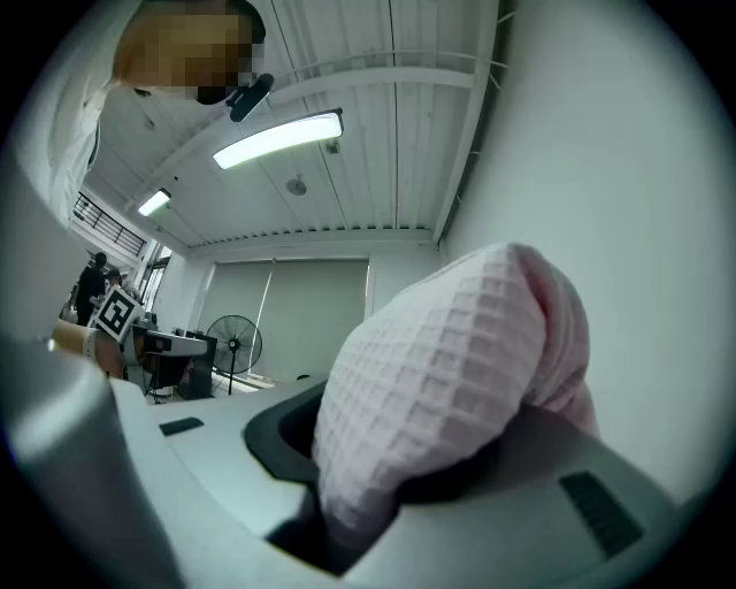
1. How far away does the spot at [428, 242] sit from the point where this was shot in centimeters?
217 centimeters
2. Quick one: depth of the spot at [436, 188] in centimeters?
160 centimeters
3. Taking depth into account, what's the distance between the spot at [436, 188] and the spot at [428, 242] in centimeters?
72 centimeters
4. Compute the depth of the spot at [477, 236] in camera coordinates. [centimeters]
121 centimeters
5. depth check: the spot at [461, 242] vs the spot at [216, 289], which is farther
the spot at [216, 289]
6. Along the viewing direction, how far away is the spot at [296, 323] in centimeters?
231 centimeters
